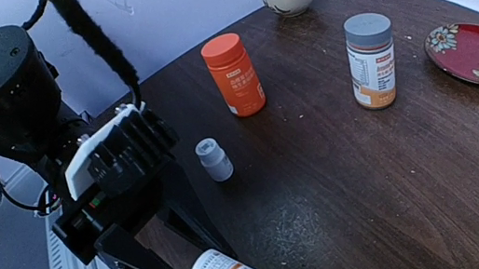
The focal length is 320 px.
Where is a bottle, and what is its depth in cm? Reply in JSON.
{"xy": [227, 60], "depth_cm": 36.0}
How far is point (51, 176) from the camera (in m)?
0.194
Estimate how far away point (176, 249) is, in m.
0.340
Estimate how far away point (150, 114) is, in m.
0.131
